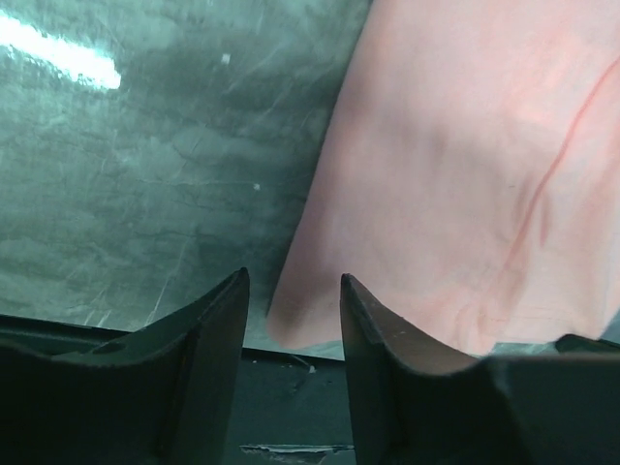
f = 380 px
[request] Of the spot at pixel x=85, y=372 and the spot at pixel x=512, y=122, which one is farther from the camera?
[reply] I'd go with the spot at pixel x=512, y=122.
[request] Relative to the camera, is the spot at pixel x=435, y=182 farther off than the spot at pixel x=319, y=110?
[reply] Yes
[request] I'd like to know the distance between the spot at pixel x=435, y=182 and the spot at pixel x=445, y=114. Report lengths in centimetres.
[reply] They're about 2.9cm apart.
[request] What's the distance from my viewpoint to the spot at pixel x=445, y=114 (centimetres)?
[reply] Its depth is about 14.3cm.
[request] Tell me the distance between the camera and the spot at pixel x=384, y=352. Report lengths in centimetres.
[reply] It's roughly 7.4cm from the lens.
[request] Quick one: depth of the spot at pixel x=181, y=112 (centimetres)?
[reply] The depth is 11.9cm.
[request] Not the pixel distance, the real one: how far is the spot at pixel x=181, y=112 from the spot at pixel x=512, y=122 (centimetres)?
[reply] They're about 12.8cm apart.
